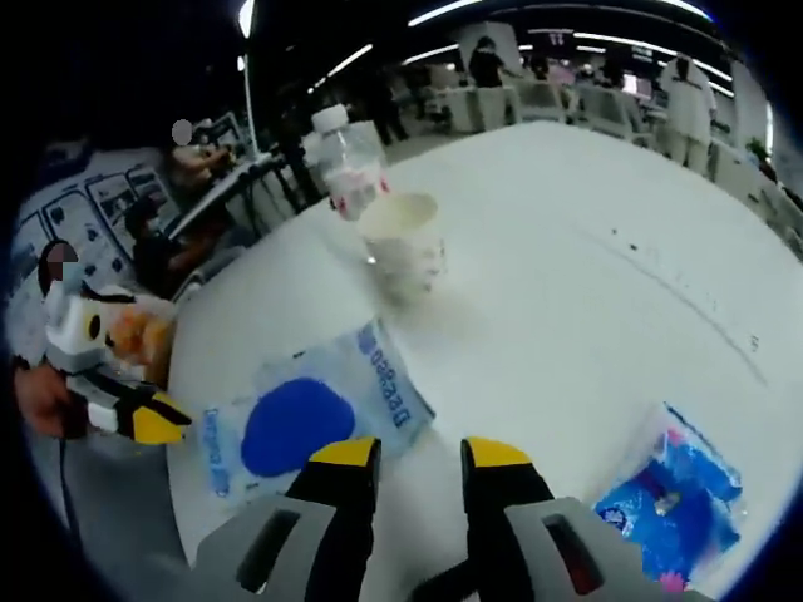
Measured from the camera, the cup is 8.0 inches away.
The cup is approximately 2.2 inches in width.
